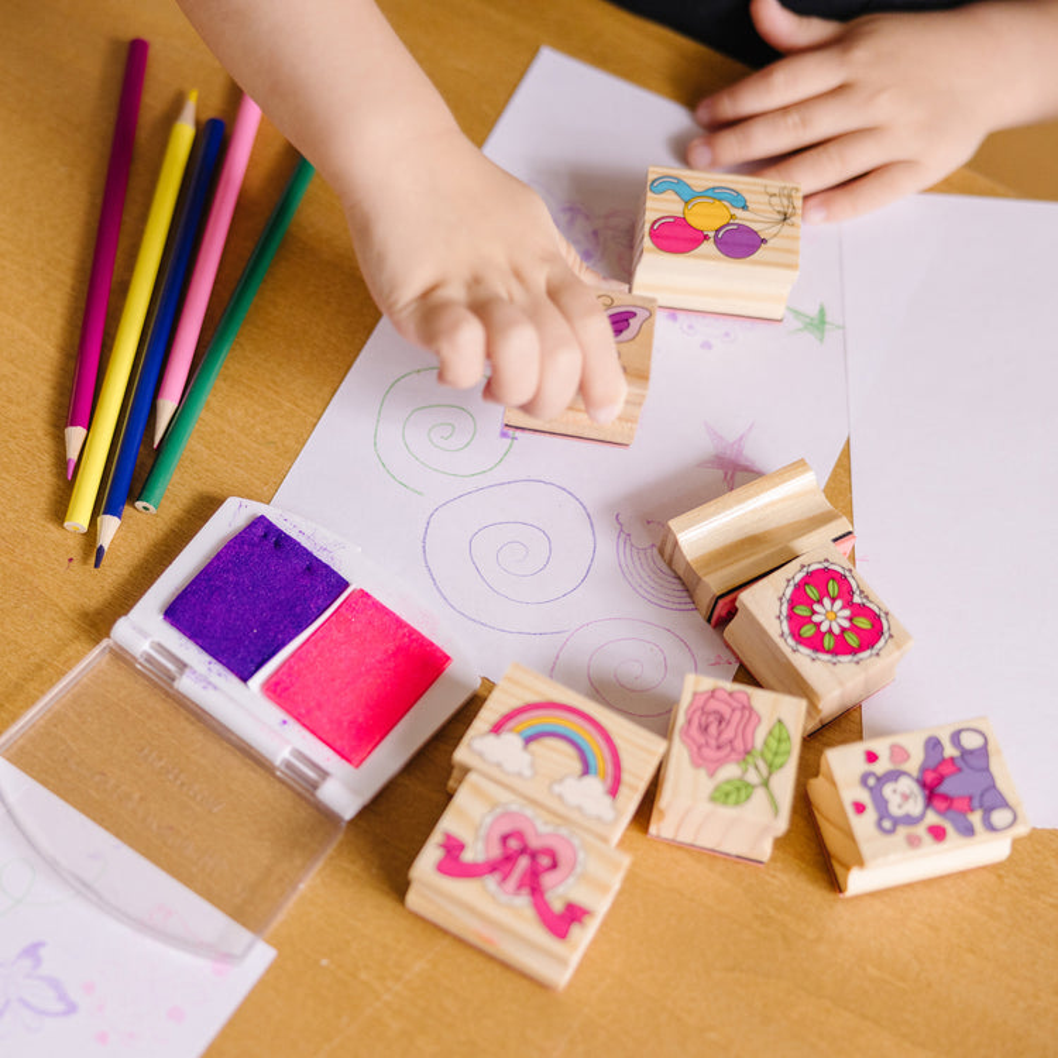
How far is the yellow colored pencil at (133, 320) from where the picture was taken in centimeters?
42.4 centimeters.
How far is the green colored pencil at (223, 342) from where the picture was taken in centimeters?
42.6 centimeters.
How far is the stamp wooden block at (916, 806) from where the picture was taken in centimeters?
37.1 centimeters.
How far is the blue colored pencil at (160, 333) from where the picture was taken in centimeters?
42.3 centimeters.
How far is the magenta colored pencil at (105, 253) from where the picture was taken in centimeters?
43.4 centimeters.
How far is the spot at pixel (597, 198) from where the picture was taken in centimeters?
46.7 centimeters.
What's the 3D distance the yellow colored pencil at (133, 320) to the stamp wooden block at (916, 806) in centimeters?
24.3 centimeters.
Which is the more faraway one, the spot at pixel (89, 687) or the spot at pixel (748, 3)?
The spot at pixel (748, 3).
